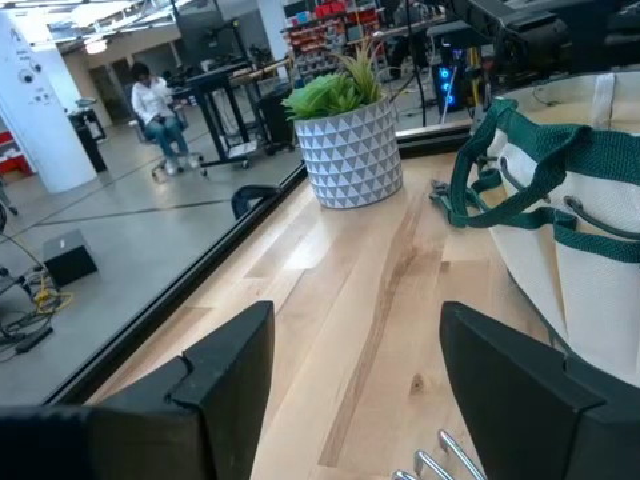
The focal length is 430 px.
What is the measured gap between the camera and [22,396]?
1.884 m

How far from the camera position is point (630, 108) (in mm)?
280

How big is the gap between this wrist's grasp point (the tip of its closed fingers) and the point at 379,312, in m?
0.259

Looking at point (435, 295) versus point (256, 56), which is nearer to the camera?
point (435, 295)

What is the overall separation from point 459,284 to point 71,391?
13.37 inches

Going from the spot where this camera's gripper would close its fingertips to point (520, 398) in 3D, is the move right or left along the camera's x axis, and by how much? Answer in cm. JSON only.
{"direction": "right", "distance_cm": 2.3}

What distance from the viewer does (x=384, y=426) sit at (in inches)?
10.27

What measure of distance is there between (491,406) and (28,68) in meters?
5.858

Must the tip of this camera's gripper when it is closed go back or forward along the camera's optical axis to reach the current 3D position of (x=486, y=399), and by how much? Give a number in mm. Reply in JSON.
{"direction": "back", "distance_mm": 26}

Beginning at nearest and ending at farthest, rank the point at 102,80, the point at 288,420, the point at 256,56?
the point at 288,420
the point at 256,56
the point at 102,80

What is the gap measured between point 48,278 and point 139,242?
25.72 inches

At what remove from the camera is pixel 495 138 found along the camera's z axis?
0.791ft

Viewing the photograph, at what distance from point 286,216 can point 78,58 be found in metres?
5.830

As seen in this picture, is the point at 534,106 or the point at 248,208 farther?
the point at 248,208

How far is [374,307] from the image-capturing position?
1.221 feet

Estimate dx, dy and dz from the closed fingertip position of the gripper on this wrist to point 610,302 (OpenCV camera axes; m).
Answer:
(0.124, 0.009, 0.088)

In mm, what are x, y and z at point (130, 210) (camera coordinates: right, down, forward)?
(-1839, -289, 4170)

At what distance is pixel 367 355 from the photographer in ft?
1.052

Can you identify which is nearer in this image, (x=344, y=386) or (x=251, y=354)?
(x=251, y=354)

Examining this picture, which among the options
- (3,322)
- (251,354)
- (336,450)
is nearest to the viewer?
(251,354)

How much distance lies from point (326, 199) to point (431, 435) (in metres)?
0.393

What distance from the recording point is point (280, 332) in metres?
0.374

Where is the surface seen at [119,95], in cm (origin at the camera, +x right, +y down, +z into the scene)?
(-253.2, -182.4, 543.1)

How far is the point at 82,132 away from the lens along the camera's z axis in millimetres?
5367

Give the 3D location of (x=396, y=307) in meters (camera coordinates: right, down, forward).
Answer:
(0.064, 0.057, 0.363)

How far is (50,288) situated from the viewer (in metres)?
2.879

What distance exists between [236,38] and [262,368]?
4.084 metres
